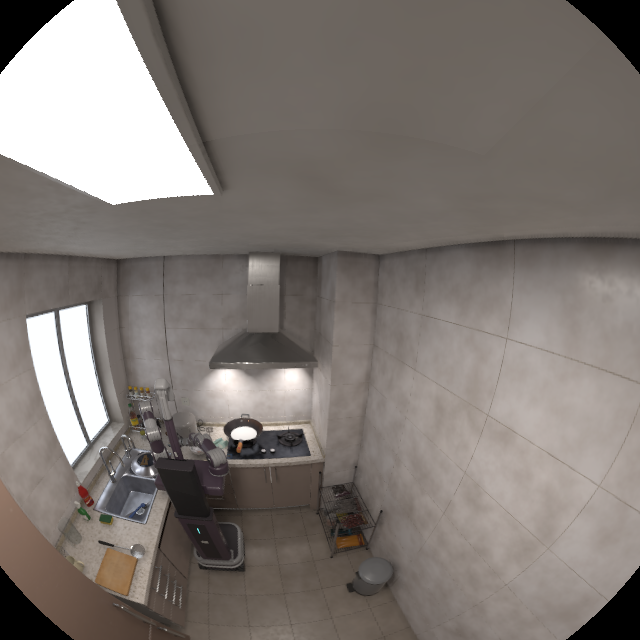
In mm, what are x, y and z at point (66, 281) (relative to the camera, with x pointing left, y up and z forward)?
(1712, 260, 985)

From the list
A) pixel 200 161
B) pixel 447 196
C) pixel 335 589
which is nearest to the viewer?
pixel 200 161

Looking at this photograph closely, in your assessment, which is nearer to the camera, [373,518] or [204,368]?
[373,518]

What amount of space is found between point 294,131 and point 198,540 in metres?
2.02

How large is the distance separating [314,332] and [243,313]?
0.66m

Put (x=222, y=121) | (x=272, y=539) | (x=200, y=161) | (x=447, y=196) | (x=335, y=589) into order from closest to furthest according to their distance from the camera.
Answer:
(x=222, y=121) → (x=200, y=161) → (x=447, y=196) → (x=335, y=589) → (x=272, y=539)

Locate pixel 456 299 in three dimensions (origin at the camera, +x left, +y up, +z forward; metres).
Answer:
(-0.585, 0.088, 0.929)

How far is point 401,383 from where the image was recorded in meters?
1.35

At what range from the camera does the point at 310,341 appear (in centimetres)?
221.8

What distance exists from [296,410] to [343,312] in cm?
123.2

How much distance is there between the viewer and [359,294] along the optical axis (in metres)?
1.64

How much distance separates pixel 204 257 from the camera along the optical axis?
1.87 meters

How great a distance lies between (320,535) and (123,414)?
86.08 inches

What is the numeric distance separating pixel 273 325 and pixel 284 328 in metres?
0.27

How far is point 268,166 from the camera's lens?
0.36m

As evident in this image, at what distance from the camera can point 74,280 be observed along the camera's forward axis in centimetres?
107.4

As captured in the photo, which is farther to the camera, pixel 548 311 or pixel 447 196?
pixel 548 311

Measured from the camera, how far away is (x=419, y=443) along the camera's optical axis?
112.0 cm

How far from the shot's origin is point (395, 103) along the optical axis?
0.17m

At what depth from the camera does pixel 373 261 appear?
162.4cm

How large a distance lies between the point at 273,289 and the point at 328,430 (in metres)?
1.18

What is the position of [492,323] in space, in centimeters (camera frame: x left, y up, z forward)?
(-63.2, -1.3, 73.6)
